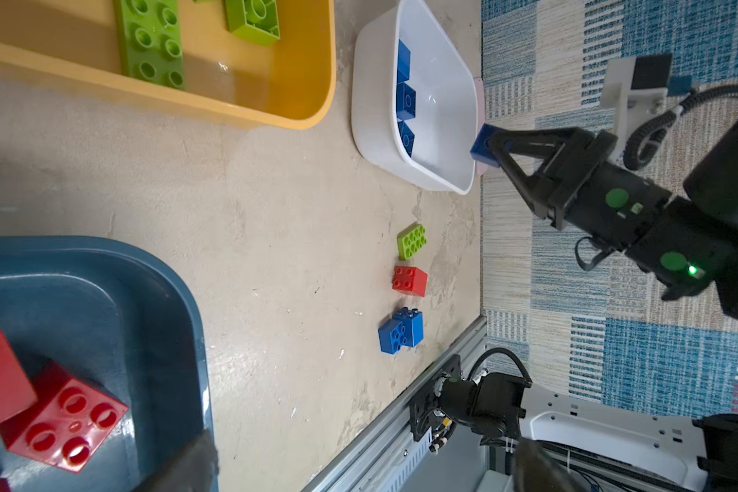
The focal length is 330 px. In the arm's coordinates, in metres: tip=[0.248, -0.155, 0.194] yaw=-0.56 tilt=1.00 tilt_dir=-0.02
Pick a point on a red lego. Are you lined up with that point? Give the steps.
Red lego: pixel (62, 429)
Spot straight below the gripper: (162, 366)
Error right in the image ≈ -0.042 m
Error up in the image ≈ -0.017 m
Image right, in the arm's axes = (cos(yaw), sin(yaw)) = (cos(-0.56), sin(-0.56)) = (0.847, -0.531)
Image up, in the arm's axes = (-sin(yaw), cos(yaw)) = (0.531, 0.847)
Move = error right × image right + error up × image up = -0.042 × (0.847, -0.531) + (-0.017) × (0.531, 0.847) = (-0.045, 0.008) m
Target = tip + move = (0.248, -0.155) + (-0.045, 0.008) = (0.203, -0.147) m
Length of the move = √((-0.045)² + 0.008²) = 0.046 m
Lined up (within 0.02 m)? 0.046 ≥ 0.02, so no
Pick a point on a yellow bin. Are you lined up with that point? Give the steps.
Yellow bin: pixel (40, 35)
Spot straight below the gripper: (162, 366)
Error right in the image ≈ -0.042 m
Error up in the image ≈ 0.159 m
Image right, in the arm's axes = (cos(yaw), sin(yaw)) = (cos(-0.56), sin(-0.56)) = (0.847, -0.531)
Image up, in the arm's axes = (-sin(yaw), cos(yaw)) = (0.531, 0.847)
Move = error right × image right + error up × image up = -0.042 × (0.847, -0.531) + 0.159 × (0.531, 0.847) = (0.049, 0.157) m
Target = tip + move = (0.248, -0.155) + (0.049, 0.157) = (0.297, 0.002) m
Length of the move = √(0.049² + 0.157²) = 0.164 m
Lined up (within 0.02 m)? 0.164 ≥ 0.02, so no
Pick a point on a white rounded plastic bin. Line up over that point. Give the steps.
White rounded plastic bin: pixel (380, 143)
Spot straight below the gripper: (162, 366)
Error right in the image ≈ 0.205 m
Error up in the image ≈ 0.171 m
Image right, in the arm's axes = (cos(yaw), sin(yaw)) = (cos(-0.56), sin(-0.56)) = (0.847, -0.531)
Image up, in the arm's axes = (-sin(yaw), cos(yaw)) = (0.531, 0.847)
Move = error right × image right + error up × image up = 0.205 × (0.847, -0.531) + 0.171 × (0.531, 0.847) = (0.264, 0.036) m
Target = tip + move = (0.248, -0.155) + (0.264, 0.036) = (0.512, -0.119) m
Length of the move = √(0.264² + 0.036²) = 0.266 m
Already lined up (within 0.02 m)? 0.266 ≥ 0.02, so no
